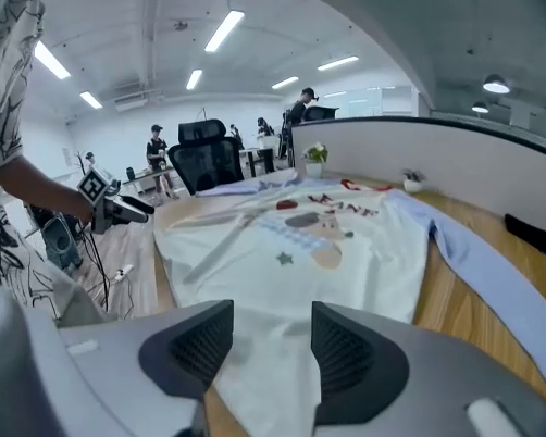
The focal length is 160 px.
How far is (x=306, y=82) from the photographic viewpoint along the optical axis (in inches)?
190.90

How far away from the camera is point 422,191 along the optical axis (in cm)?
46.0

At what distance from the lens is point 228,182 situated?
1.212 meters

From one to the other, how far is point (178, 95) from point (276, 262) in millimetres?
6422

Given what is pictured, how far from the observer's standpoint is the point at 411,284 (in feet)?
0.549

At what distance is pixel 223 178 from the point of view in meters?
1.182

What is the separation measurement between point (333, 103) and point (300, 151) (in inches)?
216.64

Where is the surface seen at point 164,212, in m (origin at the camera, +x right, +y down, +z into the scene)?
(-0.384, -0.023, 0.524)

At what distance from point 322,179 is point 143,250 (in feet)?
7.358

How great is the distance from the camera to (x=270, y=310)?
17.6 centimetres

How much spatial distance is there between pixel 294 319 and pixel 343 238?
17.8 cm

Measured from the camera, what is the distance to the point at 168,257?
287mm

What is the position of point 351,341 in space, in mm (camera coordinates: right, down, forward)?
(33, 51, 54)

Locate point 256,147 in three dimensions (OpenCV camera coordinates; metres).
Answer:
(-0.403, -1.711, 3.772)

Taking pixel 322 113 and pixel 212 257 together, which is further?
pixel 322 113

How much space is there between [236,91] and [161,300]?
21.825ft

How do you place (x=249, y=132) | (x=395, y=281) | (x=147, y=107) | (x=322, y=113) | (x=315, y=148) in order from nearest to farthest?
(x=395, y=281), (x=315, y=148), (x=322, y=113), (x=147, y=107), (x=249, y=132)

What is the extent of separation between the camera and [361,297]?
0.171m

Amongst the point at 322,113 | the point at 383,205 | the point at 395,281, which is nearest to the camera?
the point at 395,281

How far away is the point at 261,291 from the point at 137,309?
4.849 feet

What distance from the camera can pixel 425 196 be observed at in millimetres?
429

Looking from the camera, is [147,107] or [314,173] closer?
[314,173]

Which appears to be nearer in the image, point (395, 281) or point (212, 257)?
point (395, 281)
